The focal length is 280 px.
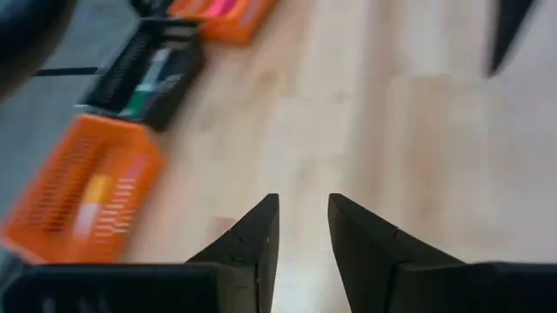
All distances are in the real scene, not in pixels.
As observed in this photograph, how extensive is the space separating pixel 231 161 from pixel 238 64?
0.14 meters

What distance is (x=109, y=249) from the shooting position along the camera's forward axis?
282mm

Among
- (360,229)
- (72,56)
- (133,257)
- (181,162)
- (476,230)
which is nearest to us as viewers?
(360,229)

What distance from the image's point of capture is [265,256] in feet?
0.22

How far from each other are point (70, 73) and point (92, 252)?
2.42 meters

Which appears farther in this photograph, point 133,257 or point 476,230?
point 133,257

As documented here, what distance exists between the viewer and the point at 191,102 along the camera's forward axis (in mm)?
370

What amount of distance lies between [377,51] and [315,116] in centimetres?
10.8

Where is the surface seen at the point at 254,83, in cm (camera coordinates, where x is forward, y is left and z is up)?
(35.3, 3.2, 9.4)

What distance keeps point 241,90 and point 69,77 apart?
2351 millimetres

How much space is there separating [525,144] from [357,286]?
0.25 m

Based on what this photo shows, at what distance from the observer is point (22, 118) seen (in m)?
1.99

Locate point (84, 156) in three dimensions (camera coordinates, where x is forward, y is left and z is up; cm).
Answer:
(33.8, 23.6, 0.3)

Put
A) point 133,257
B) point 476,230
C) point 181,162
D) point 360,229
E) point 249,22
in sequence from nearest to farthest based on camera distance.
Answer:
point 360,229, point 476,230, point 133,257, point 181,162, point 249,22

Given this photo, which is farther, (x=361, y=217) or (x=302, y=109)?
(x=302, y=109)

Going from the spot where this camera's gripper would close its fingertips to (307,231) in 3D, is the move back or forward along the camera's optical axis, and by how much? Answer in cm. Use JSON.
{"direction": "forward", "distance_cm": 14.5}

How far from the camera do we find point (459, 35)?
301 mm

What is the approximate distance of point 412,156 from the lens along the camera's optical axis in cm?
25.8

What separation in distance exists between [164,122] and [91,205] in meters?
0.13

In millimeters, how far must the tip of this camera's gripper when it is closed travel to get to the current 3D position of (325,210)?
154

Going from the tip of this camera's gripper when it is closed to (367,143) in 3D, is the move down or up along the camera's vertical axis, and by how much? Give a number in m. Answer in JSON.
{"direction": "up", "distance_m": 0.035}

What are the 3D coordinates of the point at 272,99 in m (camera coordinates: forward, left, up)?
(0.334, 0.009, 0.070)

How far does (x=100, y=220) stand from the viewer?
0.26 m

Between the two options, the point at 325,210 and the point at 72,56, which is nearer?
the point at 325,210

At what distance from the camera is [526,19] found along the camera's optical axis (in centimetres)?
16.6

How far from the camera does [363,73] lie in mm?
314

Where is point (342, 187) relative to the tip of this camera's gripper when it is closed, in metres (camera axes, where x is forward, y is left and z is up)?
(0.154, -0.048, -0.007)
